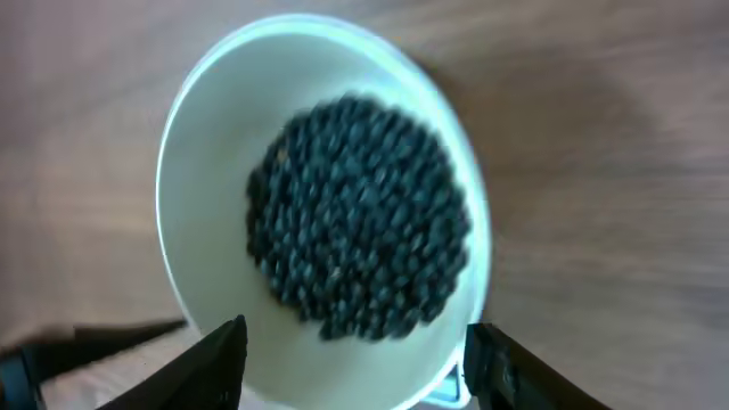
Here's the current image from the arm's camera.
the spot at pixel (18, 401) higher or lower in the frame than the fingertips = Lower.
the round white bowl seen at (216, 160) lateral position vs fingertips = Left: 3.4 inches.
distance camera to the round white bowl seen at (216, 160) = 8.6 inches.
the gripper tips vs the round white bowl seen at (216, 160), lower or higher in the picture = Lower.
